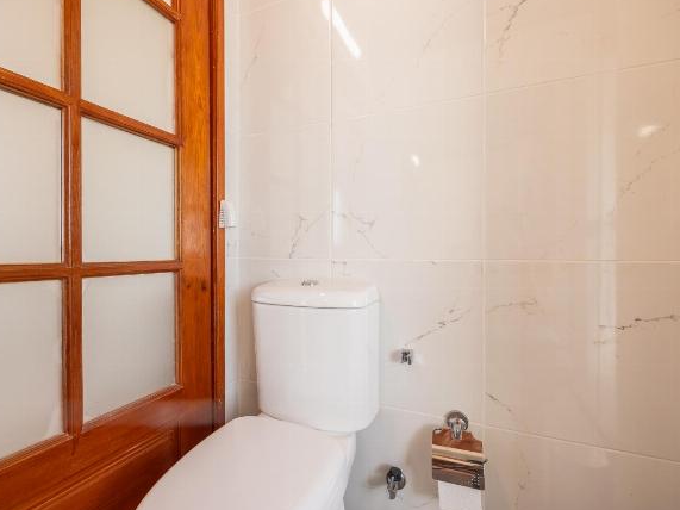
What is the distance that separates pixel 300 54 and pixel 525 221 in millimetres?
786

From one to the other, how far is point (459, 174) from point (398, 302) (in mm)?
359

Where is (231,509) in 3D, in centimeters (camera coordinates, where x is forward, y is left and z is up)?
(61, 19, -43)

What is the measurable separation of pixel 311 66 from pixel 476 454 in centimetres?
111

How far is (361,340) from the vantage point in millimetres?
905

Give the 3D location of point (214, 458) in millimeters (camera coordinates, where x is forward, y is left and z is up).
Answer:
(766, 268, -432)

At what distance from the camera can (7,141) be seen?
65 cm

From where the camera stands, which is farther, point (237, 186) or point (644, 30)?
point (237, 186)

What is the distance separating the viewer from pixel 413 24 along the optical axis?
38.1 inches

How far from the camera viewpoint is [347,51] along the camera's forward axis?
1.04 meters

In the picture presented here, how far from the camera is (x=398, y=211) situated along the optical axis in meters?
0.99

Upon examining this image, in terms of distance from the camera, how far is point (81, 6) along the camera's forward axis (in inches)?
30.1

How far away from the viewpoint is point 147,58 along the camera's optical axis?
3.00 feet

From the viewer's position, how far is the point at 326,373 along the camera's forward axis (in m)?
0.91

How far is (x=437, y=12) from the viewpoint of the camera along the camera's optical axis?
0.94 m

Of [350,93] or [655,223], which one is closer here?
[655,223]

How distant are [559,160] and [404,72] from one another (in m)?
0.44

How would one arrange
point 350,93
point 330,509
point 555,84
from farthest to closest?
point 350,93 > point 555,84 > point 330,509

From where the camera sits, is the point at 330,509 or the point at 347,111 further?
the point at 347,111

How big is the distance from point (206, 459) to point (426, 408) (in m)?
0.55

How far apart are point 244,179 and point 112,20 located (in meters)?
0.51

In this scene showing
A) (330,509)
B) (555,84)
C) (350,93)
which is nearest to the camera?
(330,509)

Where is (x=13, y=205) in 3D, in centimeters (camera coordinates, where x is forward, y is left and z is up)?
(66, 62, 9)
